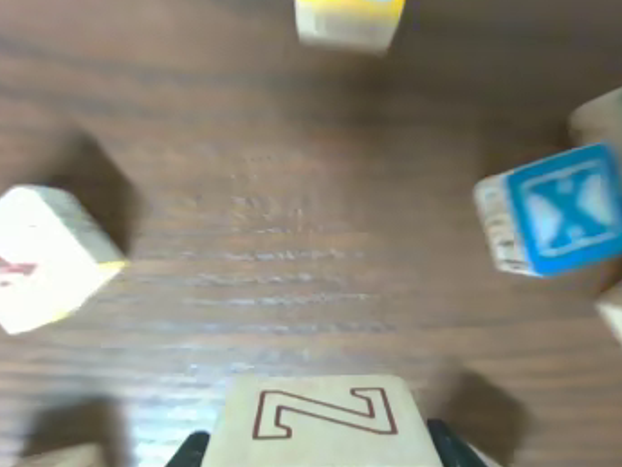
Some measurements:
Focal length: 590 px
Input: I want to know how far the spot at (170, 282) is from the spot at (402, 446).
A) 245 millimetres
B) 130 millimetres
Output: B
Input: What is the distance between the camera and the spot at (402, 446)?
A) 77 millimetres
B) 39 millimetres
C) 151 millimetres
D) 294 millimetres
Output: A
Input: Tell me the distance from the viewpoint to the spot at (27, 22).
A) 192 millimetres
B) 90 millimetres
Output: A
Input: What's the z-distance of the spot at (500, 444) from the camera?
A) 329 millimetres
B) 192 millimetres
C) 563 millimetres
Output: B
